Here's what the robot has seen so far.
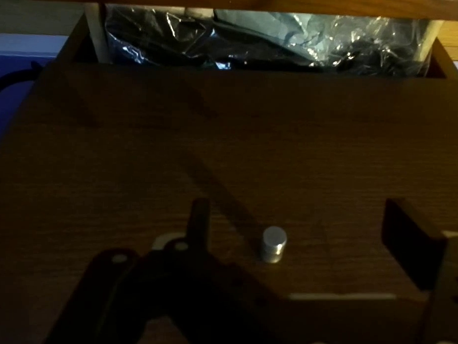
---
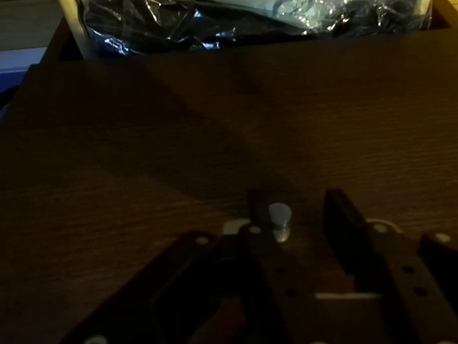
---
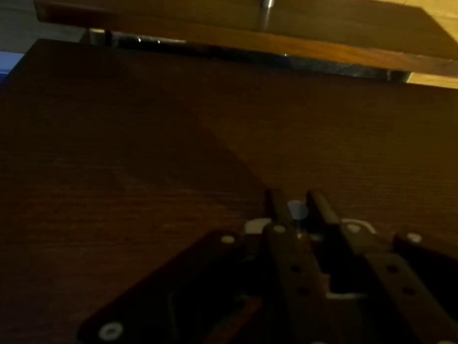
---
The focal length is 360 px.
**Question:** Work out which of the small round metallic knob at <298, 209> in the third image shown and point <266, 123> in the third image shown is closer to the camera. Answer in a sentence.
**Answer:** That would be the small round metallic knob at <298, 209> in the third image shown.

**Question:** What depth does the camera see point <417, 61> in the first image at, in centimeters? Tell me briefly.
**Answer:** 32.3 centimeters.

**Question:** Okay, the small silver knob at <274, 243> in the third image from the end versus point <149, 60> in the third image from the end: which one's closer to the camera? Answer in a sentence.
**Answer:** It looks like the small silver knob at <274, 243> in the third image from the end is nearer.

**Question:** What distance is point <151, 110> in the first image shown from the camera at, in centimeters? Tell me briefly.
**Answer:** 26.0 centimeters.

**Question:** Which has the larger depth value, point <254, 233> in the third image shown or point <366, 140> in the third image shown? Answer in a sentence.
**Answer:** The farther one is point <366, 140> in the third image shown.

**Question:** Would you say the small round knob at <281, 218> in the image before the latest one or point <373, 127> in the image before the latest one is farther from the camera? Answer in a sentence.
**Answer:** Point <373, 127> in the image before the latest one is further away.

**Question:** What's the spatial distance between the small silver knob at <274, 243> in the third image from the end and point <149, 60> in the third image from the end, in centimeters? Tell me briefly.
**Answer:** Close to 20.9 centimeters.

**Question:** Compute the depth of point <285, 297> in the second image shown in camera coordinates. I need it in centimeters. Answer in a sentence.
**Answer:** The camera is 8.6 centimeters from point <285, 297> in the second image shown.

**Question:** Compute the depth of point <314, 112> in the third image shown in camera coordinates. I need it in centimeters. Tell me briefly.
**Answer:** It's about 26.8 centimeters away.

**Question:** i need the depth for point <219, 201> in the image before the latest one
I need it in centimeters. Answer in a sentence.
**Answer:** Point <219, 201> in the image before the latest one sits about 18.8 centimeters away.

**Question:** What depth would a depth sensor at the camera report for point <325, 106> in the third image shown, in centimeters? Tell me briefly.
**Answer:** 27.4 centimeters, roughly.

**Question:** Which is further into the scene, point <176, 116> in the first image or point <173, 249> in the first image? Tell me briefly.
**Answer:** Looks like point <176, 116> in the first image.

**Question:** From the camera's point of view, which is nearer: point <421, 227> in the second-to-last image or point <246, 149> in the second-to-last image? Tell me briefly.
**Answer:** Closer: point <421, 227> in the second-to-last image

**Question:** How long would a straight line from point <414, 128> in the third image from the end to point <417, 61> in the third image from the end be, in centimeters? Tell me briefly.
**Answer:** About 10.0 centimeters, straight-line.

